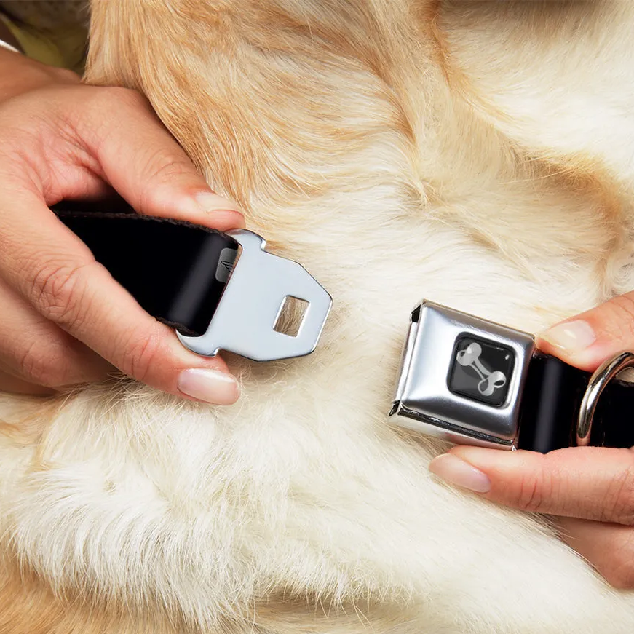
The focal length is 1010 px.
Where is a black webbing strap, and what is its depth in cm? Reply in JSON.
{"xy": [159, 262], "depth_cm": 25.5}
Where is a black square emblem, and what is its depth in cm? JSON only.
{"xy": [481, 370], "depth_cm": 24.8}
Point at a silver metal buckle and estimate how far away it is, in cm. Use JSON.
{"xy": [262, 307], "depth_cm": 24.9}
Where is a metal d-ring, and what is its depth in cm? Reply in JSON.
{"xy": [602, 383], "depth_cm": 25.1}
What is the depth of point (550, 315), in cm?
27.3
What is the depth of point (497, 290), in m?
0.273
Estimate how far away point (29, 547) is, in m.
0.263
